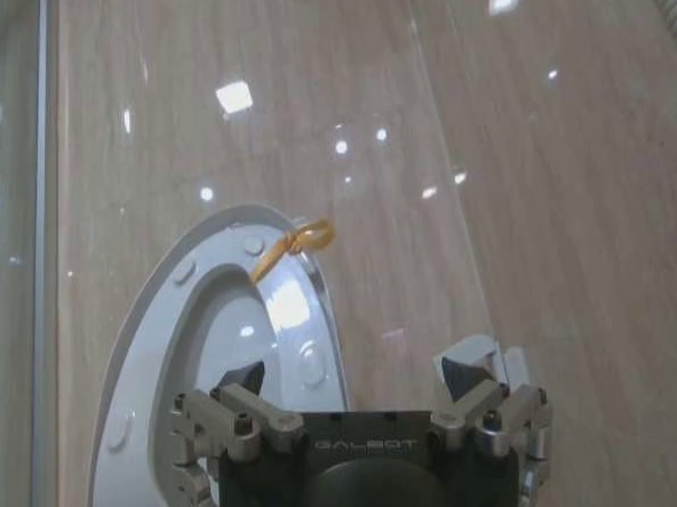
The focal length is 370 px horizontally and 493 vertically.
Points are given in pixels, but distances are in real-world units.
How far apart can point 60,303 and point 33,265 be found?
3.67 inches

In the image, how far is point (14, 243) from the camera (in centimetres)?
99.4

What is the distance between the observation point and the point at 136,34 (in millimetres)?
1133

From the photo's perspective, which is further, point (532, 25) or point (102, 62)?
point (102, 62)

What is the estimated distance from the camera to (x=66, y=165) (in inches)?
42.45

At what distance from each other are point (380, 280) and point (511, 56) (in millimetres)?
517

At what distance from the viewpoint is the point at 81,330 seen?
95.3 cm

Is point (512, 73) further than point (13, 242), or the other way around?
point (13, 242)

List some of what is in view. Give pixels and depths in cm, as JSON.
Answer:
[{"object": "lid", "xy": [154, 356], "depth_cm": 61.0}]

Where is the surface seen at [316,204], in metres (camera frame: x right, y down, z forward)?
(-0.057, -0.094, 0.963)

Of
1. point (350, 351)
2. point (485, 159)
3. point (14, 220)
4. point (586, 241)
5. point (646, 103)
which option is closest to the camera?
point (646, 103)

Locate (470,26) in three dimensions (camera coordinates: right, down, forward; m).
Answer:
(0.207, -0.266, 0.579)

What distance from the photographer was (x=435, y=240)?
0.893 metres

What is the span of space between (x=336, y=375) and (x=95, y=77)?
109.6 centimetres

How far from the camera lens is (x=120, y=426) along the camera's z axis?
1.862 feet

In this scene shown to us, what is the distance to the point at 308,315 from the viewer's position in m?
0.545

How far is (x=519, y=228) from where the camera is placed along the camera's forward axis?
0.535 meters

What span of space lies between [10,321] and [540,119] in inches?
45.27
